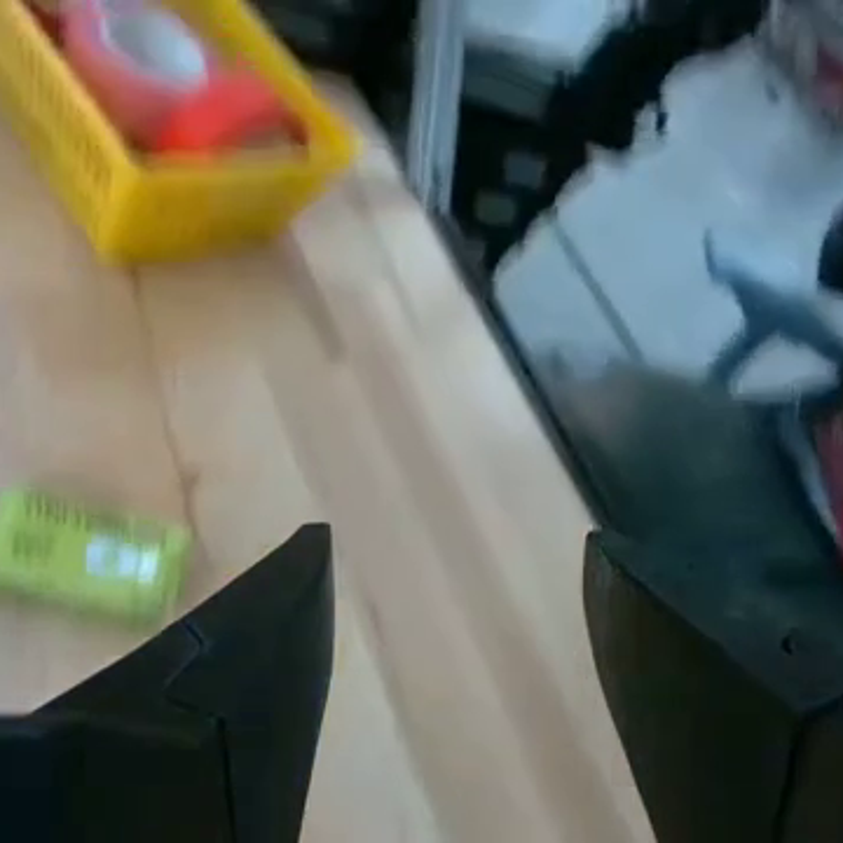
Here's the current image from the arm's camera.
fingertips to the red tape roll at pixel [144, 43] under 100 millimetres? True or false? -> false
